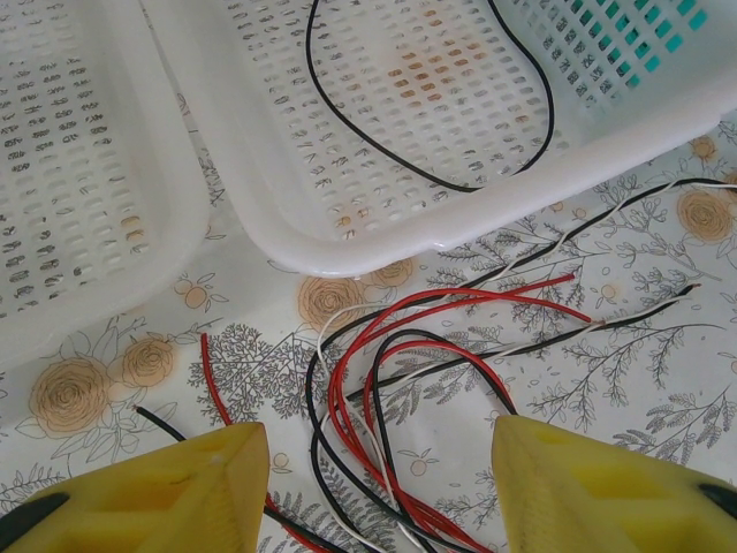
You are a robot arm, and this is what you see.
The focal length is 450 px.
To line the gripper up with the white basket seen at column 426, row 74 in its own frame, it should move 3 cm to the right and 6 cm up.
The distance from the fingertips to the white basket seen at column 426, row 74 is 28 cm.
